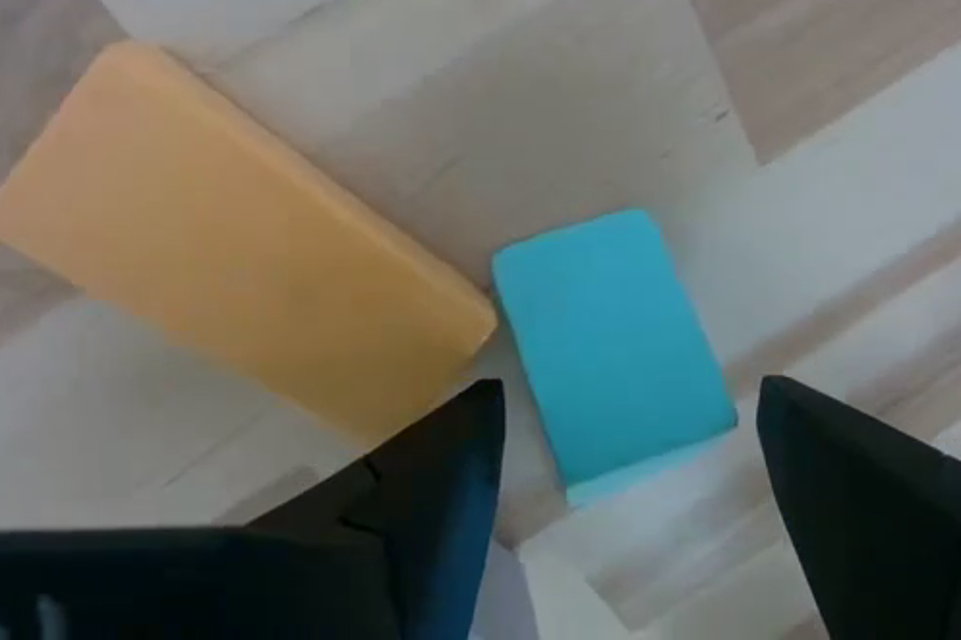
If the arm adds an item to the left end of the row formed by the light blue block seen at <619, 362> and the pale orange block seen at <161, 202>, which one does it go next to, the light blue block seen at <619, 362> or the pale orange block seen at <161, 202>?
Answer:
the pale orange block
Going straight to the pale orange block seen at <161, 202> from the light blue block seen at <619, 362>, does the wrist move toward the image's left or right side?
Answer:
left
